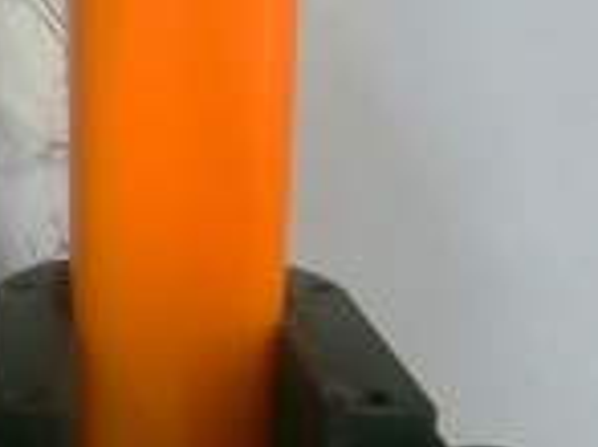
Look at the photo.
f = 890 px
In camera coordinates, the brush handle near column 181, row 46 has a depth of 8.3 centimeters.
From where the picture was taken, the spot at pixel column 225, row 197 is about 8.6 centimeters away.
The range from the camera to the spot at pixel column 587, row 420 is 26.5 centimeters.
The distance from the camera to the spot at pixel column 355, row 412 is 7.6 centimeters.
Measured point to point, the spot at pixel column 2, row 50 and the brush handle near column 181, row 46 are 16.8 centimeters apart.
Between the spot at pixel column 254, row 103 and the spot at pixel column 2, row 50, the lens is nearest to the spot at pixel column 254, row 103.
